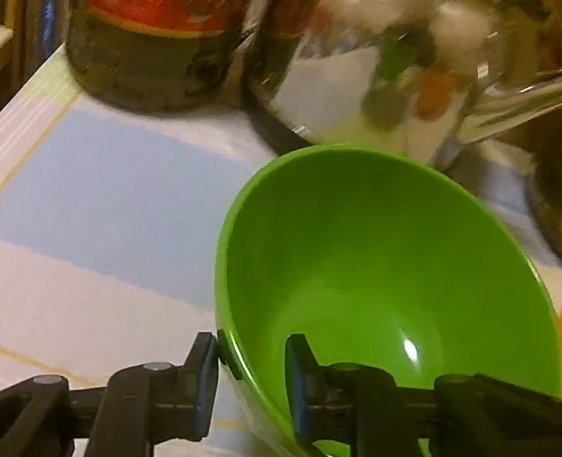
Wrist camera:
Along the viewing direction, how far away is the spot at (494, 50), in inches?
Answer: Maybe 14.2 in.
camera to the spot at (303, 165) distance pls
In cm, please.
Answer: Maybe 20.2 cm.
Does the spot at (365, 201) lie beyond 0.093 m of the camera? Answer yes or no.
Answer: yes
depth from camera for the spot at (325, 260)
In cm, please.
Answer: Looks like 22.9 cm.
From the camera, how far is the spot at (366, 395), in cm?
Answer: The spot at (366, 395) sits about 9.6 cm away.
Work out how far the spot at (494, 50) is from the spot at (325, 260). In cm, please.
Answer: 25.3 cm
